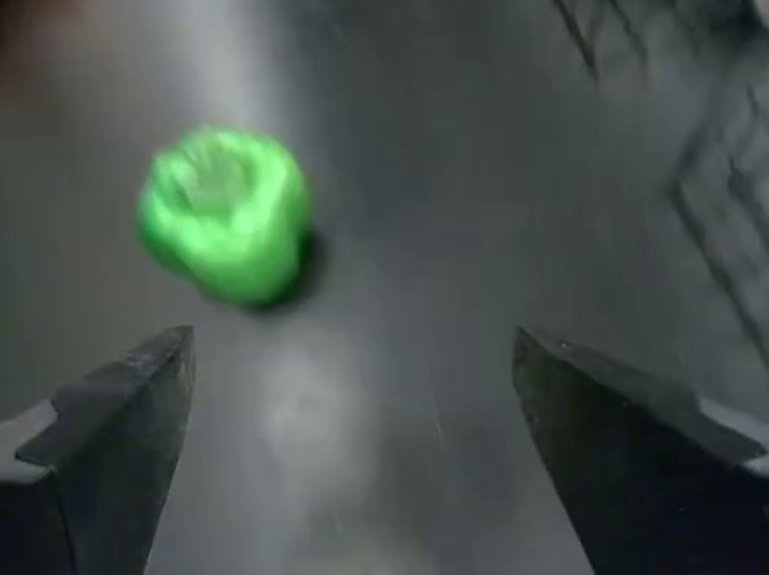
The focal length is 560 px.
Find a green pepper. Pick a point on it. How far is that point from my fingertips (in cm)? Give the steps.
Where the fingertips would meet: pixel (370, 360), depth ≈ 10.9 cm
Green pepper: pixel (223, 211), depth ≈ 23.3 cm
Ahead = object depth − fingertip depth = 23.3 − 10.9 = 12.4 cm
Right of the fingertips ≈ -4.9 cm
Down from the fingertips ≈ -4.1 cm
Total distance = √(ahead² + right² + down²) = √(12.4² + (-4.9)² + (-4.1)²) = 13.9 cm
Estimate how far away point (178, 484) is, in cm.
27.3
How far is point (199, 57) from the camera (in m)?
0.358
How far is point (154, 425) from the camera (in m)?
0.084
